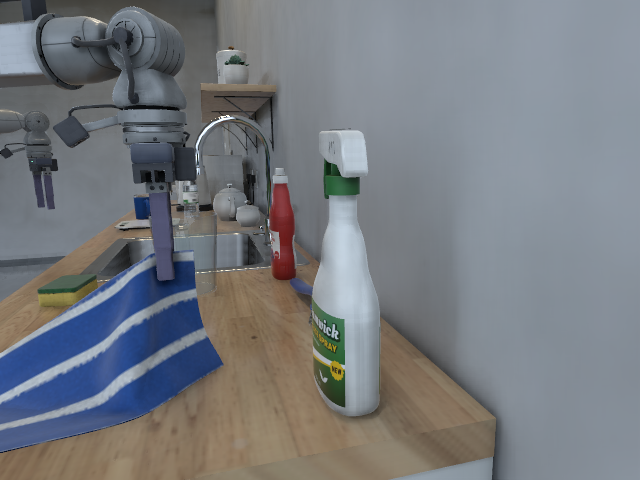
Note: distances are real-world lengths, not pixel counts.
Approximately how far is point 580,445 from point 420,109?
36.6 centimetres

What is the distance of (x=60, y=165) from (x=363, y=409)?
553.8 cm

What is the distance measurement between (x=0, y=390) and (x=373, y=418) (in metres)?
0.386

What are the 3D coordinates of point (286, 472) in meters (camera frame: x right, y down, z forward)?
(-0.028, 0.192, 0.358)

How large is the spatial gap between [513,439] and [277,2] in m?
1.324

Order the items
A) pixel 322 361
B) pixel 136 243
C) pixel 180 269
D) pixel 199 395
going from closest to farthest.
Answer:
1. pixel 322 361
2. pixel 199 395
3. pixel 180 269
4. pixel 136 243

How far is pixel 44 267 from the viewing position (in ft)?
16.114

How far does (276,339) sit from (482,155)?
0.356m

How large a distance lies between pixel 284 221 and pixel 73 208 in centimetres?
506.9

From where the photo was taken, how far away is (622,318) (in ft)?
0.904

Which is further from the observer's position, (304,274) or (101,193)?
(101,193)

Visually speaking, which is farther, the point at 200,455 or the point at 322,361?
the point at 322,361

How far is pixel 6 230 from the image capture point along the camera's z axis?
492.2 cm

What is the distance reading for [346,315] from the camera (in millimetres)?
390

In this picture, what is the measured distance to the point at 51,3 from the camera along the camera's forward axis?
4.658 metres

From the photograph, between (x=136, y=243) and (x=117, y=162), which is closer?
(x=136, y=243)

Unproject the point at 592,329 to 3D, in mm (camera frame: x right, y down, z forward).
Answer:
(187, 62, 298)

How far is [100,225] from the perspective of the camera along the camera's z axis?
203.37 inches

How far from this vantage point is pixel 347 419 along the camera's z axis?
0.408 metres

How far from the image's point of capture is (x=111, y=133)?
5.025 meters

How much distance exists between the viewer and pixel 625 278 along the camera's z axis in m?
0.272

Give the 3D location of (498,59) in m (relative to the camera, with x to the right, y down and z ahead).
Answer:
(0.153, -0.155, 0.372)

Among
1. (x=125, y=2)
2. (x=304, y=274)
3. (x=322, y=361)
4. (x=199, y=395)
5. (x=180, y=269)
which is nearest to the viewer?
(x=322, y=361)
